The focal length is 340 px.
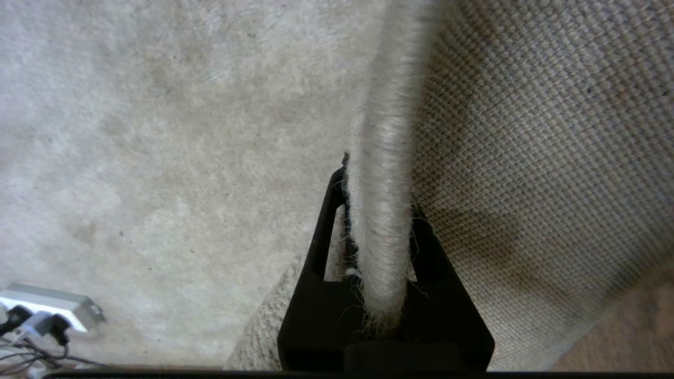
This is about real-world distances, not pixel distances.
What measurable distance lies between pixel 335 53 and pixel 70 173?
1.073 ft

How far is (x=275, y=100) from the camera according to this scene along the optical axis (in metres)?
0.25

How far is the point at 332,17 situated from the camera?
212 mm

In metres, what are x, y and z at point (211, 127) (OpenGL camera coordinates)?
(-0.107, 0.055, -0.282)

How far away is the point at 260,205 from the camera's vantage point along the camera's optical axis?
1.028 ft

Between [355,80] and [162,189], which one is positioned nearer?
[355,80]

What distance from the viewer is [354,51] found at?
219mm

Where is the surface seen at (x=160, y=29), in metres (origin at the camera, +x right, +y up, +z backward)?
(-0.132, 0.120, -0.246)

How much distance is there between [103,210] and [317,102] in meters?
0.30

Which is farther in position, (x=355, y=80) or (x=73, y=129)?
(x=73, y=129)

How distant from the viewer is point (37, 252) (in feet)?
1.58

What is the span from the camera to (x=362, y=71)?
22.5 cm

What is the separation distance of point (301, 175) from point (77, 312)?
47.7cm

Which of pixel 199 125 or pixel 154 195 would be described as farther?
pixel 154 195

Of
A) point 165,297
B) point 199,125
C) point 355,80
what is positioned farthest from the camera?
point 165,297

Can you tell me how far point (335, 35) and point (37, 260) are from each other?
0.56 metres

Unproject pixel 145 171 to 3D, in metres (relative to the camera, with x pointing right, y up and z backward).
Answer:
(-0.191, 0.022, -0.330)

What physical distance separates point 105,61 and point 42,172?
195 mm

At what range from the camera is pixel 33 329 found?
1.662 feet

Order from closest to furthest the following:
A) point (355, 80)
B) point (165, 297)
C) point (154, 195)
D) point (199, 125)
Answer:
point (355, 80)
point (199, 125)
point (154, 195)
point (165, 297)

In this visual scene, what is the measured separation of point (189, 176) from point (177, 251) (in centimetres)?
11.7

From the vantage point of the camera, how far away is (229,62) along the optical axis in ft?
0.81

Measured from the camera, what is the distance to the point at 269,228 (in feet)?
1.07
